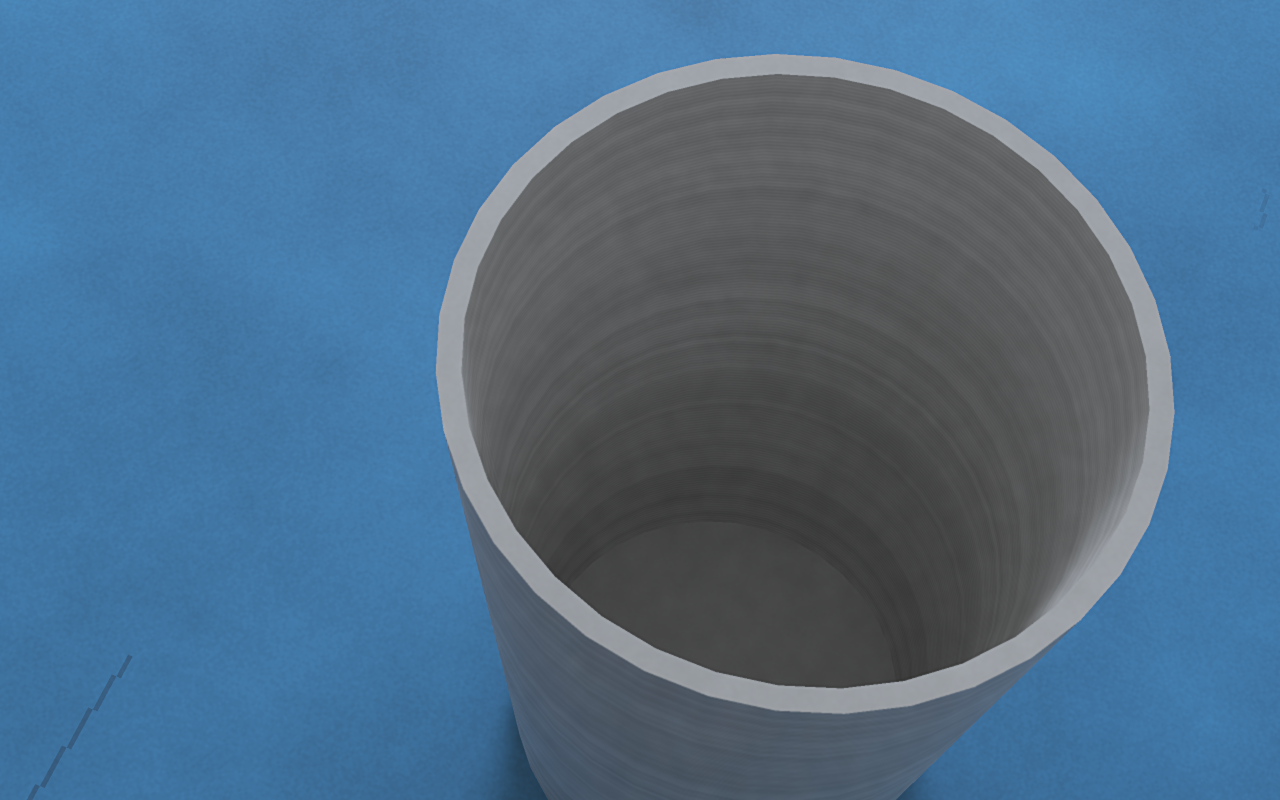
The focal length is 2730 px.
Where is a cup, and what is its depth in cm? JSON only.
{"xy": [790, 427], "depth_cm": 40.6}
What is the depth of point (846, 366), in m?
0.390
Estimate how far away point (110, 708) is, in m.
0.413
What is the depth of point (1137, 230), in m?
0.466
